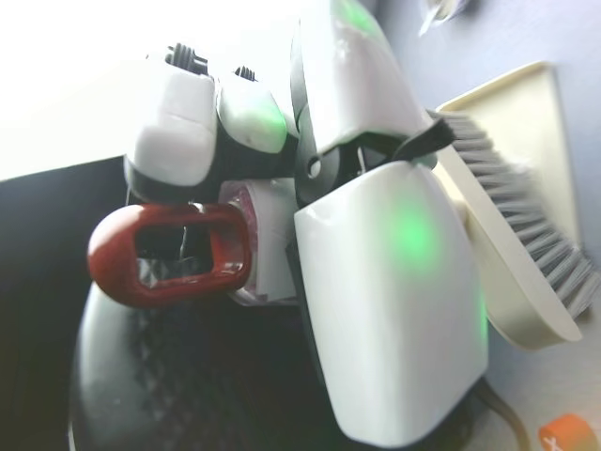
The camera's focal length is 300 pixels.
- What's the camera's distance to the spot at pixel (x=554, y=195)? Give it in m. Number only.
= 0.187
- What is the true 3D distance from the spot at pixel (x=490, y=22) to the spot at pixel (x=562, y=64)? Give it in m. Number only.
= 0.066
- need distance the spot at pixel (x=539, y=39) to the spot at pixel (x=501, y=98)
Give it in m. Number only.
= 0.041
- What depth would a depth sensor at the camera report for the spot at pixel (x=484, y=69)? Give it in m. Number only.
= 0.224
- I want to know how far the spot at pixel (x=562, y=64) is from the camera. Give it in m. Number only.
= 0.170
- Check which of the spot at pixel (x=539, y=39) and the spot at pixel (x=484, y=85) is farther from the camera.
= spot at pixel (x=484, y=85)
